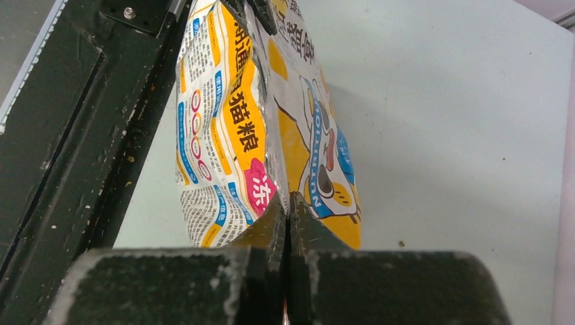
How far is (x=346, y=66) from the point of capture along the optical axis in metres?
0.46

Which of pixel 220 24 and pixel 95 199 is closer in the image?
pixel 220 24

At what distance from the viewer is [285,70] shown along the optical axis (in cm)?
15.7

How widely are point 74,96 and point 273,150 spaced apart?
33.8cm

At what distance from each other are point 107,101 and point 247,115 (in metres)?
0.28

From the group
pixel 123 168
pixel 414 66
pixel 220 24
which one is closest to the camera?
pixel 220 24

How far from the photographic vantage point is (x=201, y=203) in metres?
0.24

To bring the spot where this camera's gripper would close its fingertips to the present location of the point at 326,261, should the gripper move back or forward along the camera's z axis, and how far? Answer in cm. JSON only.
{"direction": "back", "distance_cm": 11.5}

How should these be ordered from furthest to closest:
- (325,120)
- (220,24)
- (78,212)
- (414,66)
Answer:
(414,66) > (78,212) > (325,120) > (220,24)

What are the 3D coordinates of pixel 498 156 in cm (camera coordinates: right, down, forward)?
(37.3, -1.4, 51.7)

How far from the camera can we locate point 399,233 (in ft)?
1.46

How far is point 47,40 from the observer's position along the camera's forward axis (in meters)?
0.34

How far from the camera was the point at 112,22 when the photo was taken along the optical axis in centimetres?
36.7

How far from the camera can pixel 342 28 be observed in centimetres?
46.2

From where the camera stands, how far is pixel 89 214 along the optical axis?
0.34m

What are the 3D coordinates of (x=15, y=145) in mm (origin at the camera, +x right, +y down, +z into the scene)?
(-307, -21, 324)

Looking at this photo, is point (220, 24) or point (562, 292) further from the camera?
point (562, 292)

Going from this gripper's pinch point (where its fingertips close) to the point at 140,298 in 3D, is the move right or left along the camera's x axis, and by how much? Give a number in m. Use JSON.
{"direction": "left", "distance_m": 0.016}

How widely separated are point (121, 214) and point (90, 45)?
0.21 m

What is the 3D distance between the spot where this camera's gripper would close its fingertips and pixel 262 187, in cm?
2.4

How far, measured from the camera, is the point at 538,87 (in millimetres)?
567

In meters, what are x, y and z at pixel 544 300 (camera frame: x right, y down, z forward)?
(0.445, 0.239, 0.505)

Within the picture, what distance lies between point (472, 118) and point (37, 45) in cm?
64.8

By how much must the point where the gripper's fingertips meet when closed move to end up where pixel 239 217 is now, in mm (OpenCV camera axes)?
(-35, 21, 56)

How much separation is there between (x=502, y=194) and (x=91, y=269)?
62.0 centimetres

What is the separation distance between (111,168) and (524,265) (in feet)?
2.18

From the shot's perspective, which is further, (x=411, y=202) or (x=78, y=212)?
(x=411, y=202)
